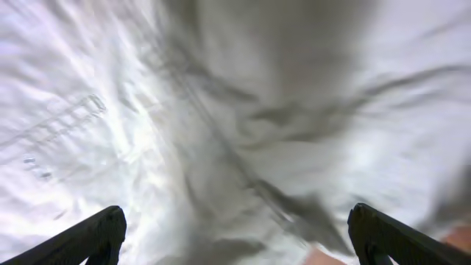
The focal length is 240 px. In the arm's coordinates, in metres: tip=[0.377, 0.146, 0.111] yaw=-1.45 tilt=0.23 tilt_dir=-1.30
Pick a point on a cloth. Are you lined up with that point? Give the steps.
Cloth: at (232, 116)
Going straight down, the gripper lands at: (203, 113)
Offset right in the image ≈ 0.026 m
Offset up in the image ≈ -0.005 m
Image right, in the arm's axes = (cos(yaw), sin(yaw)) = (cos(-1.45), sin(-1.45)) = (0.121, -0.993)
Image up, in the arm's axes = (-sin(yaw), cos(yaw)) = (0.993, 0.121)
Move = offset right × image right + offset up × image up = 0.026 × (0.121, -0.993) + (-0.005) × (0.993, 0.121) = (-0.002, -0.026) m
New position = tip + move = (0.377, 0.146) + (-0.002, -0.026) = (0.375, 0.120) m
Distance to move = √((-0.002)² + (-0.026)²) = 0.026 m
Lined up (within 0.02 m)? 0.026 ≥ 0.02, so no
